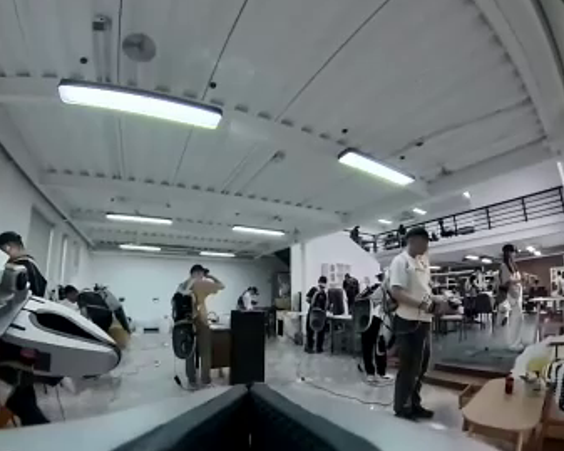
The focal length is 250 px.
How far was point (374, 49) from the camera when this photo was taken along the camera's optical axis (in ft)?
5.50

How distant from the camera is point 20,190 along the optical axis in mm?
2447

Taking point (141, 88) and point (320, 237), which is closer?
point (141, 88)

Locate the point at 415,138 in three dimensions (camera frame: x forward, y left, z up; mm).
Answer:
(2767, -1546, 1023)

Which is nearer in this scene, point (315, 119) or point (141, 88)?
point (141, 88)

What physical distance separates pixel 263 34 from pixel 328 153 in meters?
1.53

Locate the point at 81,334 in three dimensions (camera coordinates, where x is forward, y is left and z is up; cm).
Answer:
(18.7, 19.5, -10.2)

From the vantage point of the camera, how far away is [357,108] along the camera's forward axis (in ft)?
7.66

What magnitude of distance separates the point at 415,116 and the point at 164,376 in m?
4.58

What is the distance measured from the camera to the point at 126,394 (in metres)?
2.28

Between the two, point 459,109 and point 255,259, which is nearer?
point 459,109

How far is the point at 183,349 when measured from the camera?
9.512 ft

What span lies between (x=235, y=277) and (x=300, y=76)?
4.42 m

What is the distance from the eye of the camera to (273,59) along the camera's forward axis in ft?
5.83

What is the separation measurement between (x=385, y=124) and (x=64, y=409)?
176.47 inches

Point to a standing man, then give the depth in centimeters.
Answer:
[407, 311], 201.1 centimeters

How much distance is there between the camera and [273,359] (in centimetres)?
429.9

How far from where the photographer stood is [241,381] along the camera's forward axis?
8.303 ft
